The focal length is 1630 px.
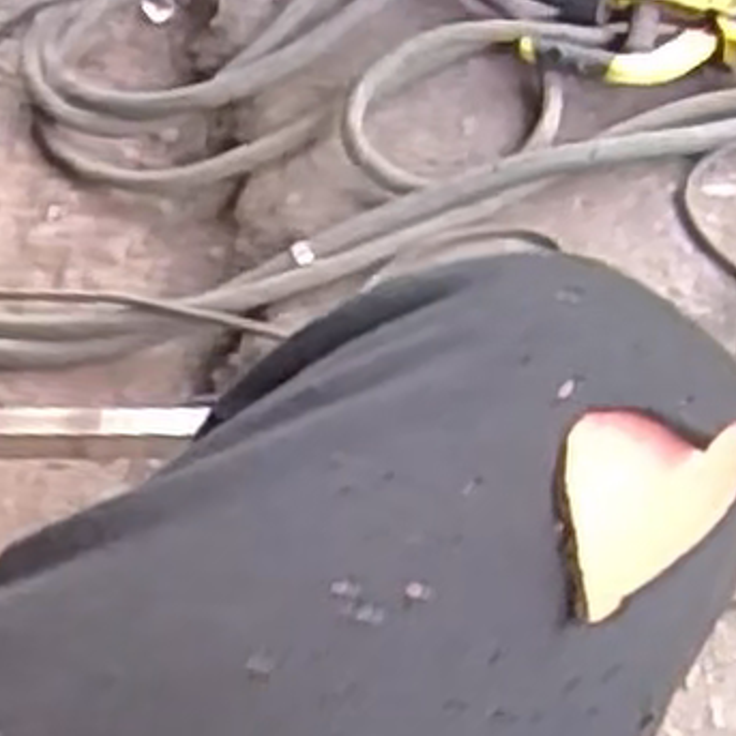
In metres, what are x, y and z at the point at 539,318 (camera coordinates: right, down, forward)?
(0.044, -0.012, 0.414)

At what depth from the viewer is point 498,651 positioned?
38.2cm

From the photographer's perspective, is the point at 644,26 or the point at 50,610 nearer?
the point at 50,610

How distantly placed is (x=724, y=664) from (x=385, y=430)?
0.39m

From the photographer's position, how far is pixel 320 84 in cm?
100.8

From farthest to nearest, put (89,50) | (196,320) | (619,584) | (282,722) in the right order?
(89,50) → (196,320) → (619,584) → (282,722)

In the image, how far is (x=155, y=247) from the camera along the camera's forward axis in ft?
3.26

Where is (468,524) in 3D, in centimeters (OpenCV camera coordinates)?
(2.4, 3.6, 38.2)

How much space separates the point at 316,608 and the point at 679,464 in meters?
0.10

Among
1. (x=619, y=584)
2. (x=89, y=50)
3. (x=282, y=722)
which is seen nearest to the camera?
(x=282, y=722)

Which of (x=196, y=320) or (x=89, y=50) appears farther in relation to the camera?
(x=89, y=50)

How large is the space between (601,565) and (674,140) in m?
0.59

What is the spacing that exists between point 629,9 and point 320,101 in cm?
20.2

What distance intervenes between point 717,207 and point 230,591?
61.9 cm

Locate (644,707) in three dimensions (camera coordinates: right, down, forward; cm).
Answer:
(6.8, 8.3, 40.3)

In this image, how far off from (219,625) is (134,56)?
81.3 centimetres

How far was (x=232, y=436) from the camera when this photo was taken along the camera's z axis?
1.346 ft

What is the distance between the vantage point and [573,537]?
0.39m

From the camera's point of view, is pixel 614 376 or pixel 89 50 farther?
pixel 89 50

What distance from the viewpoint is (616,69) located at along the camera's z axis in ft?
3.20

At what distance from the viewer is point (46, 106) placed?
41.35 inches

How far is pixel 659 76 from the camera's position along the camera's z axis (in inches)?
38.41

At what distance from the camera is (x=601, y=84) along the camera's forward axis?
97.7cm
